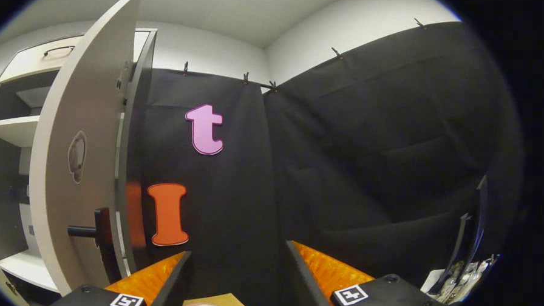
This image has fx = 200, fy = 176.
Question: For the log: distance between the spot at (x=233, y=156) and the spot at (x=248, y=91), in mm?
Answer: 443 millimeters.

Question: The spot at (x=248, y=91) — depth, in mm?
Answer: 1050 millimeters.

Question: I need the actual distance from the spot at (x=237, y=157) to the spot at (x=244, y=302), not the on-screen one. (in mm)
Answer: 904 millimeters.

Question: farther from camera: the spot at (x=237, y=157) or the spot at (x=180, y=227)?
Answer: The spot at (x=237, y=157).

Question: How far is the spot at (x=163, y=221) from where the picture was taken, in mm?
Answer: 683 millimeters.

Question: i need the depth for the spot at (x=323, y=65)
(in mm)
Answer: 776 millimeters.

Question: Tell me how far into the scene the spot at (x=233, y=156) sits, measured from the camera. (in mm)
Answer: 907 millimeters.

